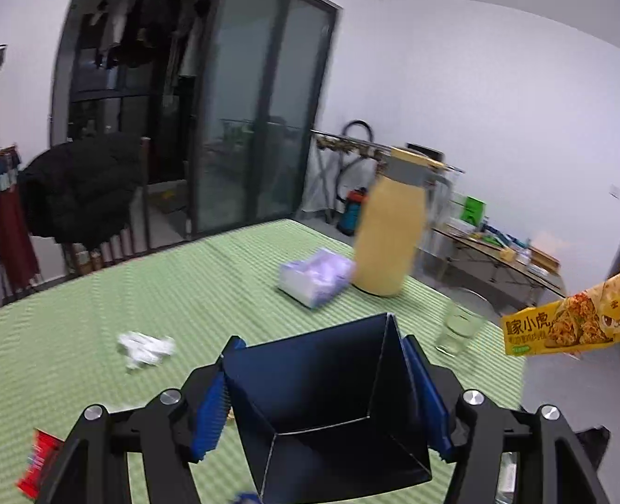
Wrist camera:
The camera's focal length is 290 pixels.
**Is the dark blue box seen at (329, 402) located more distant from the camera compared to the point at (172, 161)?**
no

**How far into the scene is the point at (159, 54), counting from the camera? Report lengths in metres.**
about 2.27 meters

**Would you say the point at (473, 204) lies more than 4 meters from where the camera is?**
no

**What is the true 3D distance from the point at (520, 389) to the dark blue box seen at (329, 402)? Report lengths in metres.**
about 0.53 meters

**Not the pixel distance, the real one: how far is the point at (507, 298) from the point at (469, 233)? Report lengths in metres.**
about 0.78 meters

